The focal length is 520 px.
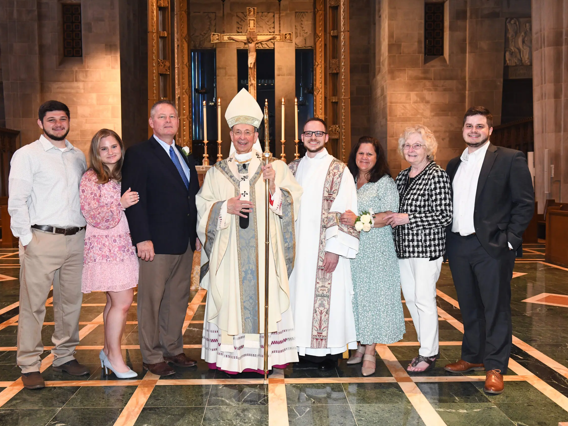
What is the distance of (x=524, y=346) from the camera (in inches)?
165

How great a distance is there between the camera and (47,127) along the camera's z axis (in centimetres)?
338

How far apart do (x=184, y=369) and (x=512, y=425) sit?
6.92 feet

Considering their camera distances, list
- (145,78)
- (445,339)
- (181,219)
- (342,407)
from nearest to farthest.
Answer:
(342,407) → (181,219) → (445,339) → (145,78)

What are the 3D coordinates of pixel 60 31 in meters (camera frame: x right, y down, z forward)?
(-6.32, -5.14, 14.54)

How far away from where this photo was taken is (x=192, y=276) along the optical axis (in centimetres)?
630

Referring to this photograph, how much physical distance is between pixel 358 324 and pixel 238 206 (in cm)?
119

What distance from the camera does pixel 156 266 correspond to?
3.51 m

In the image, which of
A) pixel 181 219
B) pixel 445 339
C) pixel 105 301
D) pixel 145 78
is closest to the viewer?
pixel 181 219

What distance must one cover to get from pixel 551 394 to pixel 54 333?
3273 millimetres

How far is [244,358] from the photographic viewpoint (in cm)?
348

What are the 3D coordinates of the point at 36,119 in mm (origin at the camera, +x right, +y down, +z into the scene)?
(-6857, -2607, 14235)

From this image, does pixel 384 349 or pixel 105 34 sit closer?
pixel 384 349

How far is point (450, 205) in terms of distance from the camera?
345 centimetres

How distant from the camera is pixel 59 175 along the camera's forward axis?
340 centimetres

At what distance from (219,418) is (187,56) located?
7.71 meters

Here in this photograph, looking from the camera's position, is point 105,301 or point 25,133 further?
point 25,133

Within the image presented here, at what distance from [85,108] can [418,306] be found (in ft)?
42.2

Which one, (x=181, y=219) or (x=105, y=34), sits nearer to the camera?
(x=181, y=219)

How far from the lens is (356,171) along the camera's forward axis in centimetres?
382

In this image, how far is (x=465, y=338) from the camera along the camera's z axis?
12.0 ft

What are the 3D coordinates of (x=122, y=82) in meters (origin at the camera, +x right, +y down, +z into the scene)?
(-4.58, -3.69, 14.60)

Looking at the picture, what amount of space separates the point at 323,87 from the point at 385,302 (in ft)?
21.1
